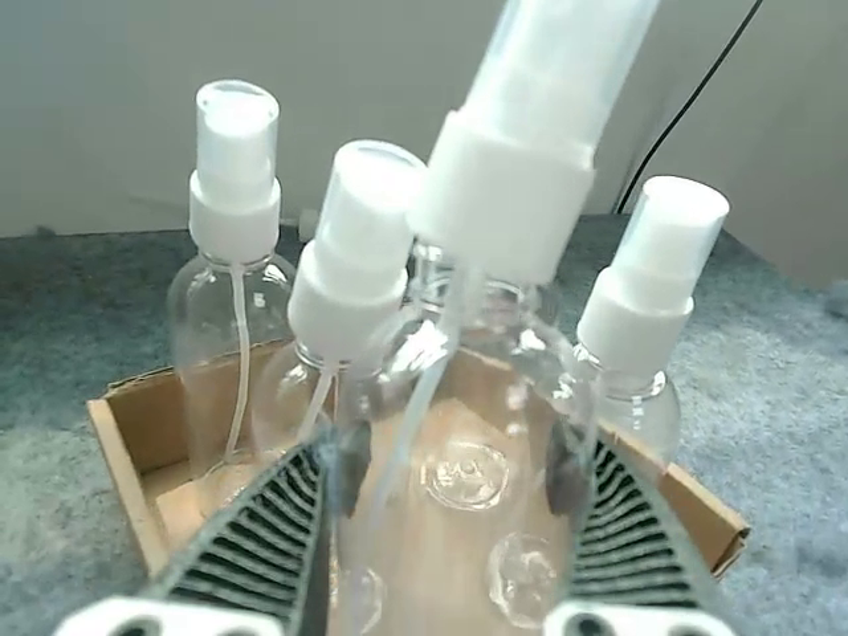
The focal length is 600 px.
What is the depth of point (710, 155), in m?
0.51
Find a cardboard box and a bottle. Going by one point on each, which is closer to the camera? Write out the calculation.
Cardboard box: at (137, 420), depth: about 20.8 cm
Bottle: at (640, 305), depth: about 13.2 cm
Comparison: 13.2 < 20.8
Closer to the camera: bottle
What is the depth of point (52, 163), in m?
0.34
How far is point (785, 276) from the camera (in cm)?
44.5
